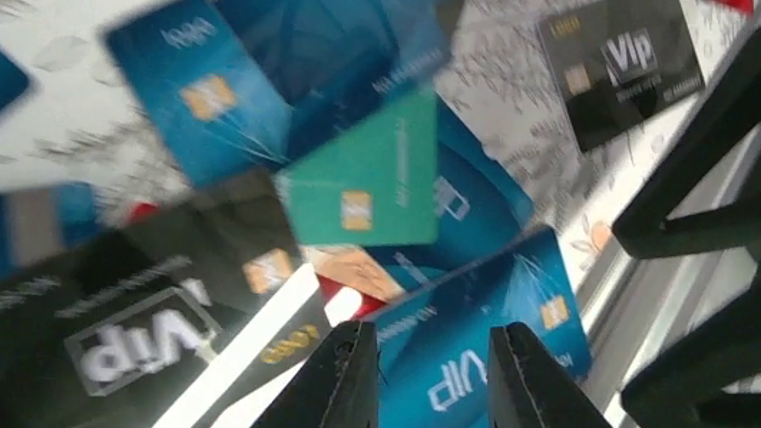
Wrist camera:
Query: Suppose the image is cut in two down the middle and only the left piece is saved. Is the black card near (616, 43) in the saved piece?
Result: no
Query: To make the black card near (616, 43) bump the teal card near (356, 191) by a sideways shove, should the shove go rightward or leftward, as the camera sees it?
Result: leftward
Query: Which side of the blue VIP card near (512, 289) needs a block so the teal card near (356, 191) can't slide sideways into it, left or right, from the camera's view?
Result: left
